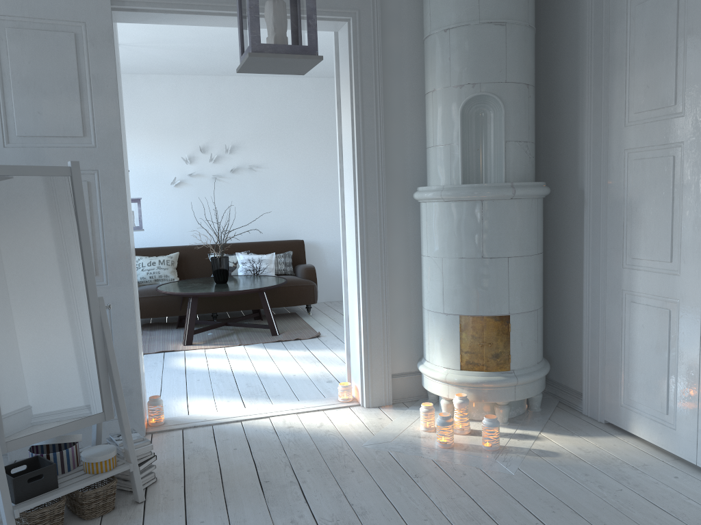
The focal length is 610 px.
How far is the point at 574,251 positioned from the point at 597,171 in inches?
21.1

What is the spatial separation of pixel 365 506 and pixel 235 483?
65 cm

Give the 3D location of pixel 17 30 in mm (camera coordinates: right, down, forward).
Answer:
(-1613, -1180, 2940)

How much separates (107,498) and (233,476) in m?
0.57

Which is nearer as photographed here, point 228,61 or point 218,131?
point 228,61

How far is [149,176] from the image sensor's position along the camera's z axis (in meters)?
7.06

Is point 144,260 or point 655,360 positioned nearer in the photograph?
point 655,360

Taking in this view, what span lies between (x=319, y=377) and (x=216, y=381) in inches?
29.7

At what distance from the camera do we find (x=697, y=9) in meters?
2.60

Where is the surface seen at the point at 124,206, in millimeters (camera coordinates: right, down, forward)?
(-1196, -355, 3218)

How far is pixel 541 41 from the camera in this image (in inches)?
149

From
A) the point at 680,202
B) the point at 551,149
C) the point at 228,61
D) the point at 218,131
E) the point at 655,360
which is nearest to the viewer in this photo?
the point at 680,202

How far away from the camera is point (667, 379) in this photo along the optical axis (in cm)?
290

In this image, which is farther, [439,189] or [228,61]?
[228,61]

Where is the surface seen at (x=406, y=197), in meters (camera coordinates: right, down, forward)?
(0.35, -0.47, 3.75)

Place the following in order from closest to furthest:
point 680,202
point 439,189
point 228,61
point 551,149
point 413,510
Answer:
point 413,510, point 680,202, point 439,189, point 551,149, point 228,61

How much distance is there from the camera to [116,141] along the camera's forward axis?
317 cm

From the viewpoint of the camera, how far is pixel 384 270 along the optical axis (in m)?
3.70

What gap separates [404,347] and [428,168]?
44.7 inches

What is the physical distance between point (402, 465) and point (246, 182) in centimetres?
512

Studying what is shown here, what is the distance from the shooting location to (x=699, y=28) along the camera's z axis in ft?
8.51

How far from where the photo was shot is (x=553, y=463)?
9.48 feet

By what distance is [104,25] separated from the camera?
3.10m
